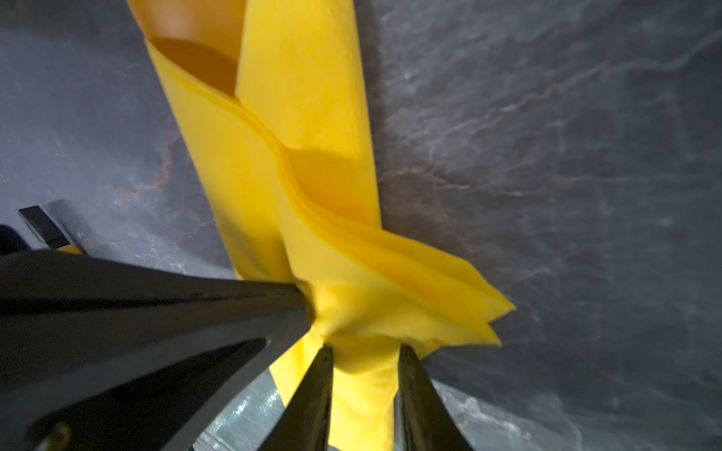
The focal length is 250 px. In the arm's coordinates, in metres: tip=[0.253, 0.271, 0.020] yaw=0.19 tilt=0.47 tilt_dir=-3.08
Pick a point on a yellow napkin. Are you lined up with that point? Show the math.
Yellow napkin: pixel (257, 63)
Going straight down, the gripper lands at: (362, 361)
Gap right in the image ≈ -0.027 m
Gap up in the image ≈ 0.092 m
Image right, in the arm's axes = (cos(yaw), sin(yaw)) = (cos(0.19), sin(0.19)) = (0.982, 0.189)
Image up, in the arm's axes = (-sin(yaw), cos(yaw)) = (-0.189, 0.982)
Move = gap right * image right + gap up * image up = -0.027 * (0.982, 0.189) + 0.092 * (-0.189, 0.982) = (-0.044, 0.085) m
Target = tip + move = (0.253, 0.271) + (-0.044, 0.085) = (0.209, 0.356) m
Length of the move = sqrt((-0.044)^2 + 0.085^2) = 0.096 m
Lined up (within 0.02 m)? 0.096 >= 0.02, so no
